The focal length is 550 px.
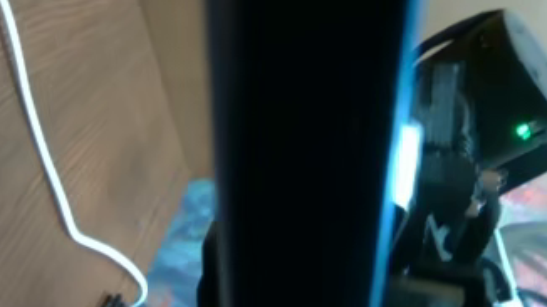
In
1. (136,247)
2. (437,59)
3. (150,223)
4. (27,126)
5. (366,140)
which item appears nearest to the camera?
(366,140)

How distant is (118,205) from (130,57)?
0.25 m

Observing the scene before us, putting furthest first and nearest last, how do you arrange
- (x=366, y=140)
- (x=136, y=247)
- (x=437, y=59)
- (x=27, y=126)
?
(x=136, y=247) → (x=27, y=126) → (x=437, y=59) → (x=366, y=140)

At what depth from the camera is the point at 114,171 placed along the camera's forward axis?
776 mm

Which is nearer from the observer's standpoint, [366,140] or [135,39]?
[366,140]

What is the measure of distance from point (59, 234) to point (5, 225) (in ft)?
0.30

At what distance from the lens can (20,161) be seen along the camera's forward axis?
1.877 feet

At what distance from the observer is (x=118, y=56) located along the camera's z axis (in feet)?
2.73

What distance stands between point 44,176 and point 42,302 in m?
0.14

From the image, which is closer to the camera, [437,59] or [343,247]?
[343,247]

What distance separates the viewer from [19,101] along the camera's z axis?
580 millimetres

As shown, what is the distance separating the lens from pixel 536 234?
1.07 m

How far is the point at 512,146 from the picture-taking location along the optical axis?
0.746 ft

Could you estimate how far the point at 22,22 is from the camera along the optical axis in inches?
23.73

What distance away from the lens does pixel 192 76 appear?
39.29 inches

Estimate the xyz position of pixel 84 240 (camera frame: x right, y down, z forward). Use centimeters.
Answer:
(-23.3, 10.7, 67.0)

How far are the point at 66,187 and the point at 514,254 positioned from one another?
86.9 cm

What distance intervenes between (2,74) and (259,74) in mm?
587

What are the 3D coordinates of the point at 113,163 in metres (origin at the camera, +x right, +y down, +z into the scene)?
(-0.228, 0.014, 0.773)

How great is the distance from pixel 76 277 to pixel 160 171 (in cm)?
30.9

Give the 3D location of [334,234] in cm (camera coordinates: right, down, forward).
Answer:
(0.6, 0.8, 5.3)

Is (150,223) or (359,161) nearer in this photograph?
(359,161)

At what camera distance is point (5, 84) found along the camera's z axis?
0.56 meters
